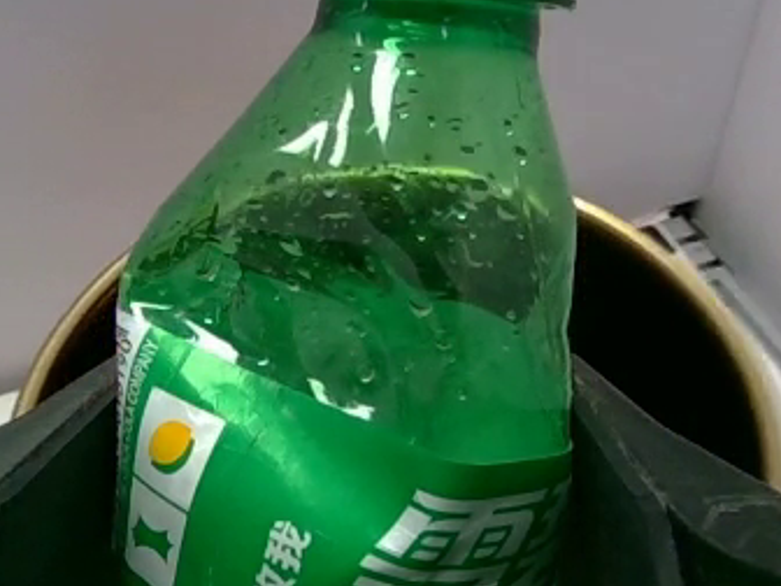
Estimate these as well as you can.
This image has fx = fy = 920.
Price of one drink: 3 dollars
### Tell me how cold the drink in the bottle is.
I can't tell the drink's temperature from a photo.

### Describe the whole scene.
A green plastic bottle with a green label fills the middle of the view, with dark gripper fingers on either side of it. Behind it is a round, dark opening with a gold-coloured rim, and pale grey surfaces fill the background.

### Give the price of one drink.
3 dollars

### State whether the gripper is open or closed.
The gripper's fingers are apart, with the bottle between them, so it isn't fully closed.

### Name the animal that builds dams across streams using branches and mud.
Beavers build dams across streams using branches and mud.

### How far is the green bottle at (356, 377) from me, looking through this camera? Measure in centimetres.
9.6 cm

